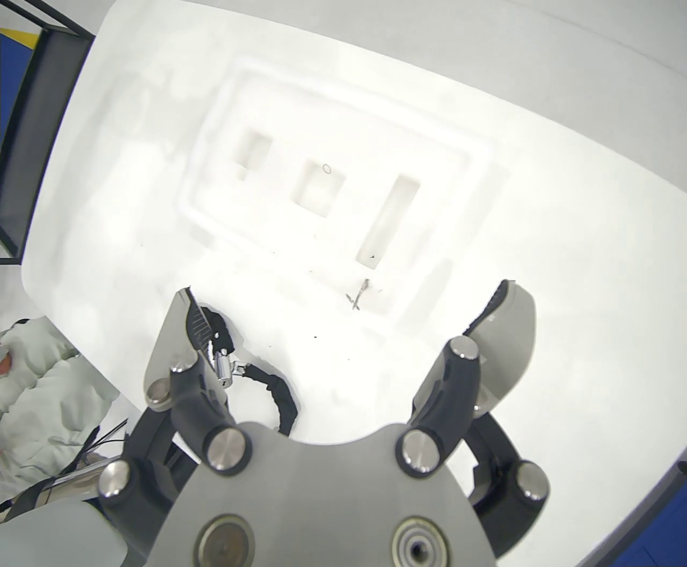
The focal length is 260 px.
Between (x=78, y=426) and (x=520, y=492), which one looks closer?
(x=520, y=492)

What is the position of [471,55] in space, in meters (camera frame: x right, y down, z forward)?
(0.403, -0.636, 0.711)

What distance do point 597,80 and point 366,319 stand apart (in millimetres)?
1013

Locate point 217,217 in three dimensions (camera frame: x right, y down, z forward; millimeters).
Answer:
(-140, -63, 303)

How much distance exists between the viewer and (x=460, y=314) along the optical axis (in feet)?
0.895

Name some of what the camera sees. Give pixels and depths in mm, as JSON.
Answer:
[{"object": "tray", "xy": [343, 124], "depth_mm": 266}, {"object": "key", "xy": [362, 290], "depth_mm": 267}]

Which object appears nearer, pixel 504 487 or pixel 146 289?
pixel 504 487

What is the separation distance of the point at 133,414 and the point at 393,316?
0.898 meters

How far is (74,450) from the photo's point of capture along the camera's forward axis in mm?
619

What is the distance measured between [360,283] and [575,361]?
235 millimetres

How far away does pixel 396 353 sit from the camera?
0.960ft

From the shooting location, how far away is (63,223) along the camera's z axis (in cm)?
42.0

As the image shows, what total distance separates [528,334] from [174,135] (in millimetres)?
443

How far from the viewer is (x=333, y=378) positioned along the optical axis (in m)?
0.313

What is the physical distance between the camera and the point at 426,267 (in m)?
0.254

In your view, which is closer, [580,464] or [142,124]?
[580,464]

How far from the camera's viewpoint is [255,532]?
4.6 centimetres

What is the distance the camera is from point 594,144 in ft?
0.759
